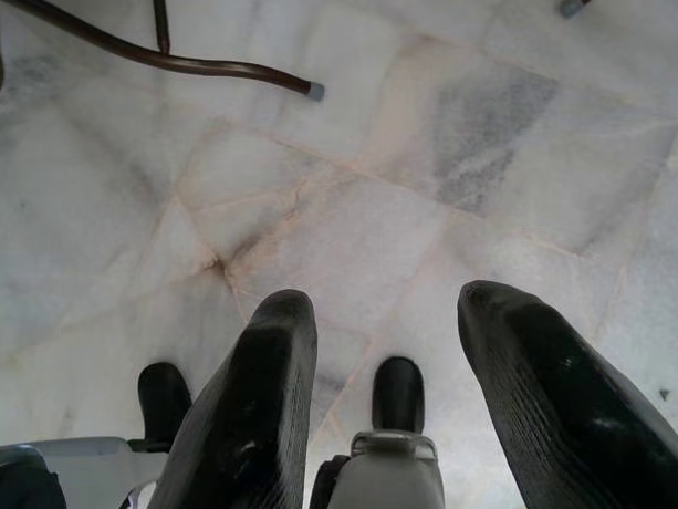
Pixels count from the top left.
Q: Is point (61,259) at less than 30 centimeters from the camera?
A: No.
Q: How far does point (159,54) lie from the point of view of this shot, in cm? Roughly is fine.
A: Around 61 centimeters.
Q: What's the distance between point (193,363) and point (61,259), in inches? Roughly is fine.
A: Approximately 11 inches.
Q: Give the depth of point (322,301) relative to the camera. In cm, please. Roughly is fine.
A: The camera is 67 centimeters from point (322,301).
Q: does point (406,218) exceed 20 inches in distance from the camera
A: Yes.
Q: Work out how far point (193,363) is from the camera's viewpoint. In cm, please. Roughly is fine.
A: Somewhere near 68 centimeters.
